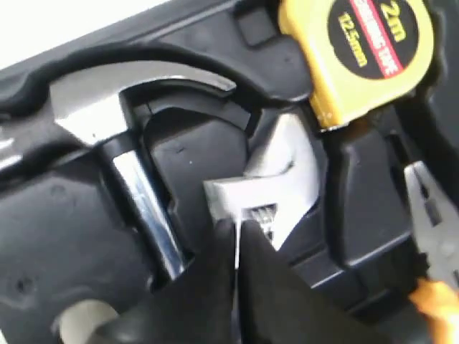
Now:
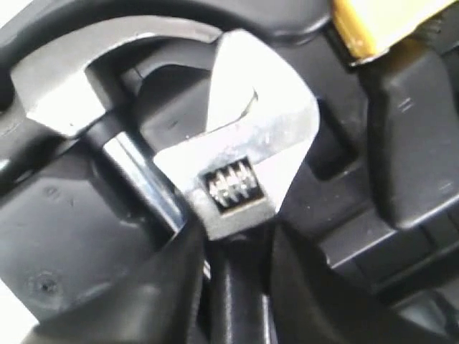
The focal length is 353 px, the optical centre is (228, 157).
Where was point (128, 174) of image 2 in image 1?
[129, 187]
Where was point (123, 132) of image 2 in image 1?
[134, 151]
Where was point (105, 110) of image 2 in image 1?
[127, 128]
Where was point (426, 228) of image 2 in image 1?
[363, 276]
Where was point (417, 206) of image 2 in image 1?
[361, 248]
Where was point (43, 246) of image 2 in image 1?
[33, 242]
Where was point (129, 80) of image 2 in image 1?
[141, 113]
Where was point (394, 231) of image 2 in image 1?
[342, 271]
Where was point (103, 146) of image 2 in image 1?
[113, 159]
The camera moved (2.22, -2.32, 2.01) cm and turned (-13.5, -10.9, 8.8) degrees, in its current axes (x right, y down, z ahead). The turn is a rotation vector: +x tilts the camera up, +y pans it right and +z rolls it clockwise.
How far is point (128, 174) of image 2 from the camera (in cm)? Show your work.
Same point in image 1: (129, 187)
Lens distortion: small
Without the rotation = (129, 187) rotated by (13.5, 10.9, -8.8) degrees = (198, 113)
Shift in x = 198 − 128 = 70 px
Pixels from centre = 198 − 228 = -30 px
Depth = (focal length × move right − pixels from centre × move ahead) / shift = (353 × 2.22 − (-30) × 2.01) / 70 = (783.66 − (-60.3)) / 70 = 843.96 / 70 = 12.1 cm
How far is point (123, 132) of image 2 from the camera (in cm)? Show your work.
Same point in image 1: (134, 151)
Lens distortion: small
Without the rotation = (134, 151) rotated by (13.5, 10.9, -8.8) degrees = (195, 77)
Shift in x = 195 − 123 = 72 px
Pixels from centre = 195 − 228 = -33 px
Depth = (focal length × move right − pixels from centre × move ahead) / shift = (353 × 2.22 − (-33) × 2.01) / 72 = (783.66 − (-66.33)) / 72 = 849.99 / 72 = 11.8 cm
